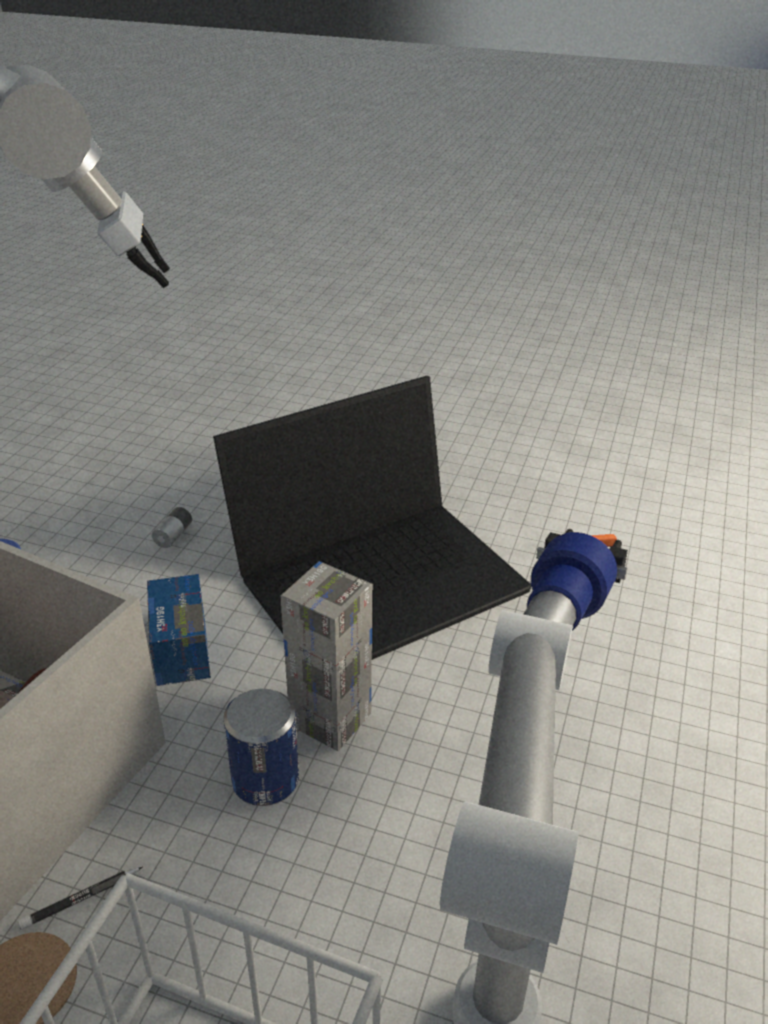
Query: In three-dimensional space, how far apart are the battery near column 172, row 527 and the box near column 177, row 630 in cm? Leave out the unit.
Result: 27.4
Query: If you measured from the camera, would the can near column 262, row 746 or the box near column 177, row 630 be closer?
Result: can
Query: What's the depth to the battery near column 172, row 527 in cm? Leave out the unit.
Result: 135.6
Query: What distance separates the pen near column 73, row 899 from the camera in cm? Leave out the unit.
Result: 90.3
